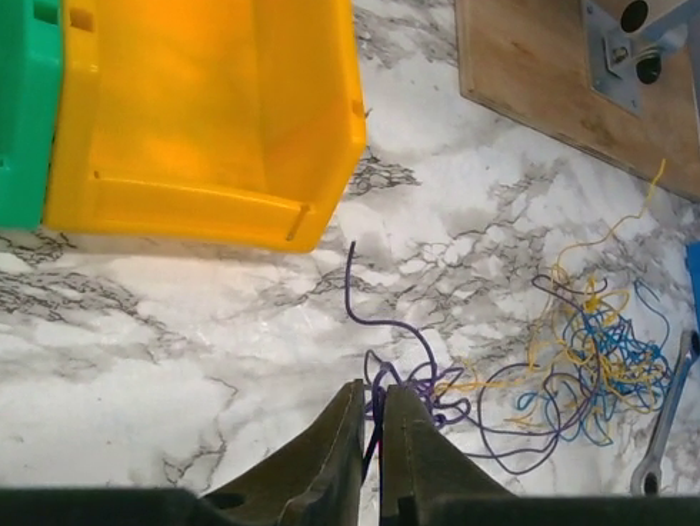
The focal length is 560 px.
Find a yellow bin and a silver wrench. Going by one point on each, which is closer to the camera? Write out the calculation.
Yellow bin: at (210, 120), depth ≈ 28.8 cm
Silver wrench: at (646, 478), depth ≈ 53.0 cm
Comparison: 28.8 < 53.0
Closer to the camera: yellow bin
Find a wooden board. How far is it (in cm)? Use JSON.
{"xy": [522, 49], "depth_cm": 46.9}
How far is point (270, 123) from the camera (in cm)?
30.0
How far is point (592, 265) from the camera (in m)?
0.52
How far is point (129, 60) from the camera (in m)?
0.26
